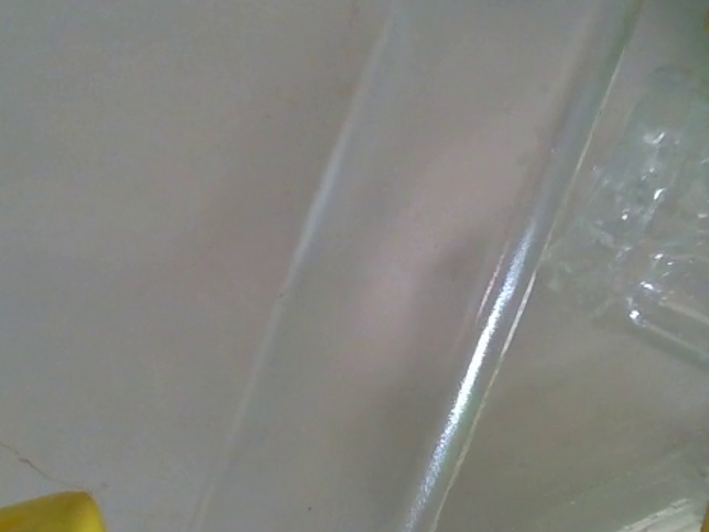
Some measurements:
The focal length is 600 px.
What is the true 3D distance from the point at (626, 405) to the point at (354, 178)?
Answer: 10.9 cm.
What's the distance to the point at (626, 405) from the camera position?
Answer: 17.1 cm.
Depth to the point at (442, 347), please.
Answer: 18.4 cm.
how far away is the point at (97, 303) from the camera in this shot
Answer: 21.2 cm.
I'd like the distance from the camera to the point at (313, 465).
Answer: 19.1 cm.
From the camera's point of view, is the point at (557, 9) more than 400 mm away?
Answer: No.
